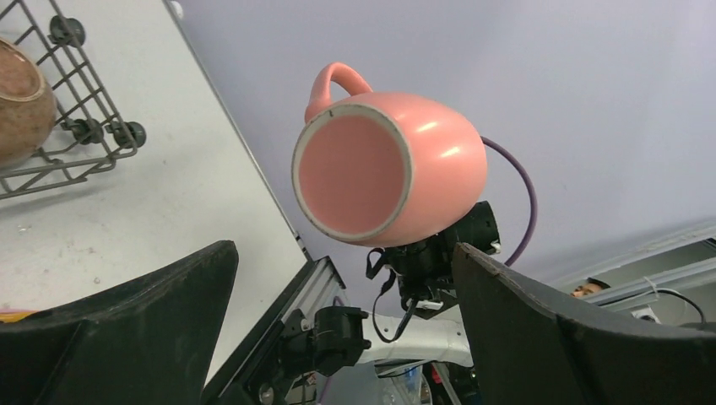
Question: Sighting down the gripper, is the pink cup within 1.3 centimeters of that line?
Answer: nope

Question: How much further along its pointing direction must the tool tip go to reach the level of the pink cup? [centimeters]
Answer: Roughly 1.9 centimeters.

